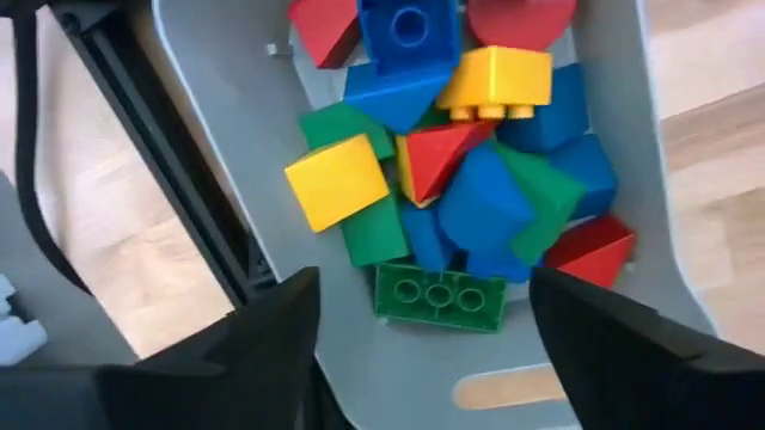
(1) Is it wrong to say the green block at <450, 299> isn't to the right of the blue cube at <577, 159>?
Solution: no
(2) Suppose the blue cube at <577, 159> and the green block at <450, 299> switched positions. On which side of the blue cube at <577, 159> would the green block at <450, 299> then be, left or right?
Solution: right
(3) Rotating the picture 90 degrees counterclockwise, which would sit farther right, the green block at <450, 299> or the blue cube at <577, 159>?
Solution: the green block
